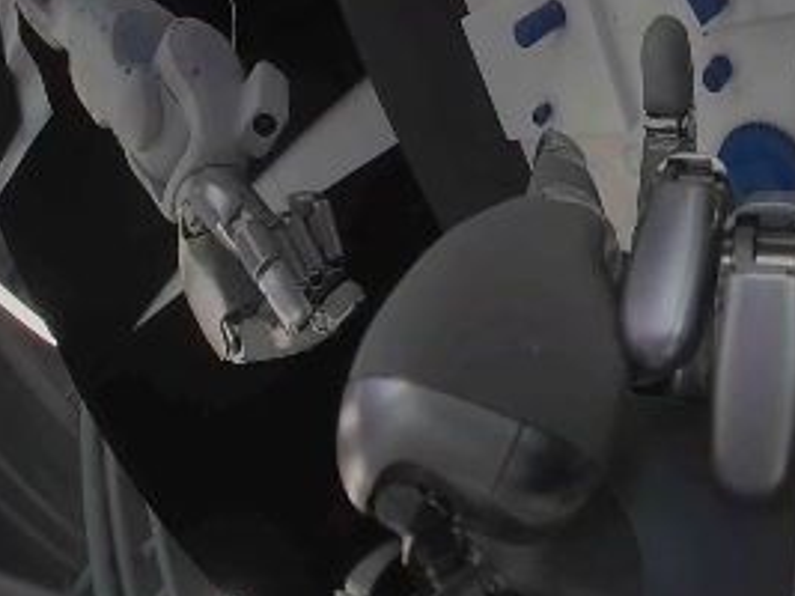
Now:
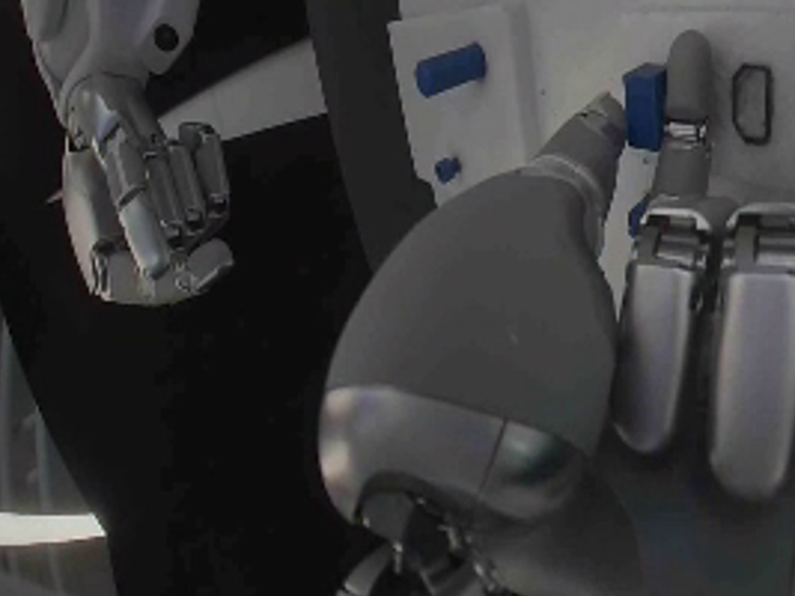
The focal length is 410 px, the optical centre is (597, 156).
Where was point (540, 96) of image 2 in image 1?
[612, 21]
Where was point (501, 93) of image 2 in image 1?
[581, 28]
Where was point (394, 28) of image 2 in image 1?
[467, 22]
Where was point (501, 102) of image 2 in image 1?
[583, 35]
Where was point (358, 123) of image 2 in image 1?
[435, 130]
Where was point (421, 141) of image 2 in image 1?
[511, 105]
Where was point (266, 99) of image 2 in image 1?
[320, 164]
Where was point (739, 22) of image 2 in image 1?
out of view
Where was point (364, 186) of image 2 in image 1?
[448, 187]
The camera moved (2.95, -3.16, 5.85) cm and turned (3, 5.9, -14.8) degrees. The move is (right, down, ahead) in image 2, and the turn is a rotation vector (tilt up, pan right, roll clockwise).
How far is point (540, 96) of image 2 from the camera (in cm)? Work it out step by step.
Same point in image 1: (612, 21)
Lens distortion: too large to triangulate
Depth by eye ≈ 21.8 cm
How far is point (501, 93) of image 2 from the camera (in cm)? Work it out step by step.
Same point in image 1: (581, 28)
Lens distortion: too large to triangulate
Depth by eye ≈ 21.9 cm
